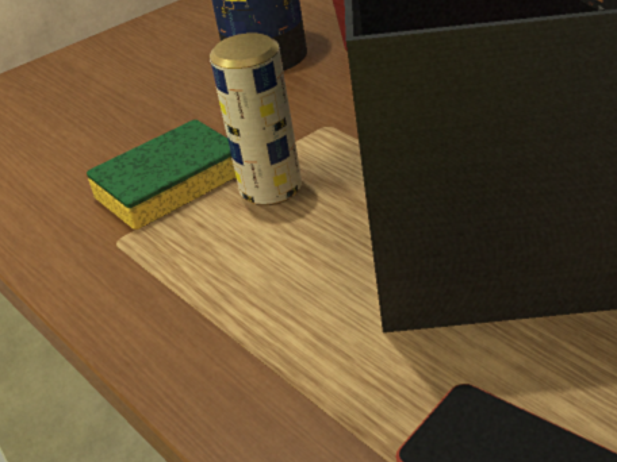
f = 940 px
(1) Between the sponge at (163, 173) and point (455, 169), which is nearer the lens?
Solution: point (455, 169)
(2) what is distance between point (509, 147) and the sponge at (163, 173)
[centimeters]
Solution: 33.7 cm
(3) Which of the can at (257, 118) and point (541, 458) is at the front, depth-wise?
Solution: point (541, 458)
(4) Looking at this photo, is point (240, 84) farther from the camera than point (479, 122)? True or false?
Solution: true
